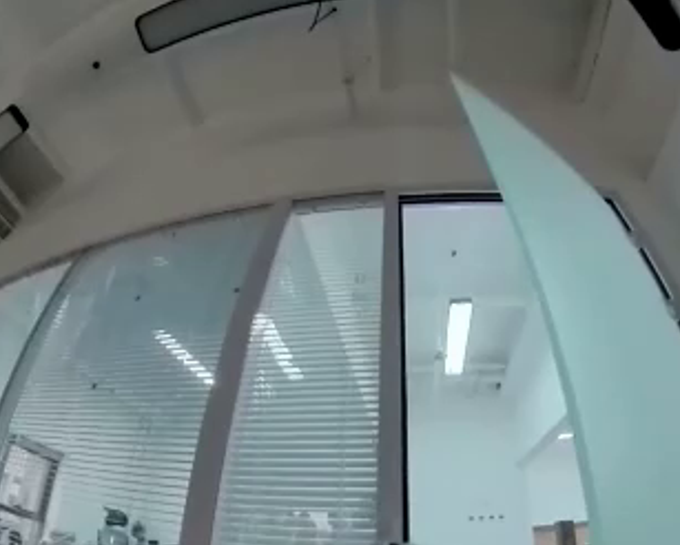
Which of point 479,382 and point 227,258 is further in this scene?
point 479,382

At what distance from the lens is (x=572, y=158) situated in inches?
56.18

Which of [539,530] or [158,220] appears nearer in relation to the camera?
[158,220]

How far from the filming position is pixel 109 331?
46.82 inches

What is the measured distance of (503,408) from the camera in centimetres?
394.1

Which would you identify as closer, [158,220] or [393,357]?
[393,357]

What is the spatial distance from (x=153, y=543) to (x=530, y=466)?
4.317m

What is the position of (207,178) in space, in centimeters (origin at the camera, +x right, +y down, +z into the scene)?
(-70.6, -52.1, 185.0)

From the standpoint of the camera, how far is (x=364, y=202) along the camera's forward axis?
1.385 meters

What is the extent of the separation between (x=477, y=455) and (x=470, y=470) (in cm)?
23.4

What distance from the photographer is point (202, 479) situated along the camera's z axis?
0.696 metres

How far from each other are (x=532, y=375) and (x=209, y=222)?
11.577 ft

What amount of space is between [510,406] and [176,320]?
4358mm

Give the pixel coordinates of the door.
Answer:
[588, 368]

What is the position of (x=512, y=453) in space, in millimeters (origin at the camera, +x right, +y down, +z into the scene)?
(2221, 2238, 3471)

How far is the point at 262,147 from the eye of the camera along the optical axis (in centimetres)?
197.9

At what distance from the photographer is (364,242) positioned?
3.932 ft

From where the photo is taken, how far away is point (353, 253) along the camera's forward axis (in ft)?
3.824
